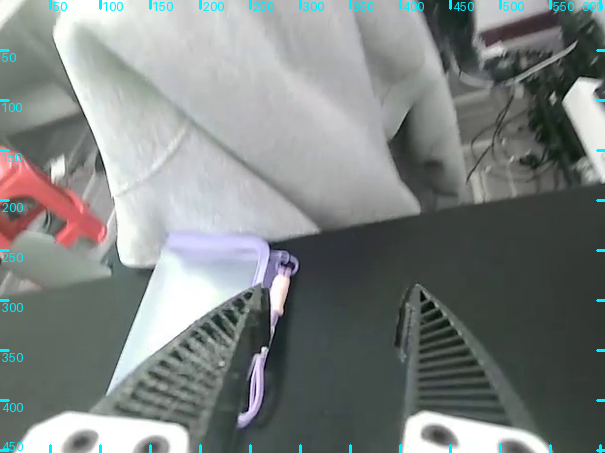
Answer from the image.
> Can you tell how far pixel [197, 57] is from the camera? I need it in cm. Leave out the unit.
30.7
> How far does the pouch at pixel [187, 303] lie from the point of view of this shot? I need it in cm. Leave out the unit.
42.7
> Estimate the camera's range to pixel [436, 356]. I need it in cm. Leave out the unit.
10.0
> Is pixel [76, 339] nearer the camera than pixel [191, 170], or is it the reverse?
pixel [191, 170]
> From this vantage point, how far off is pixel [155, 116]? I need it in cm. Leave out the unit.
32.4
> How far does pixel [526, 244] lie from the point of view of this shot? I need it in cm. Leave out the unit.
33.7
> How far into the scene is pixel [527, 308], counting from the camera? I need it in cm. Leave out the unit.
31.2
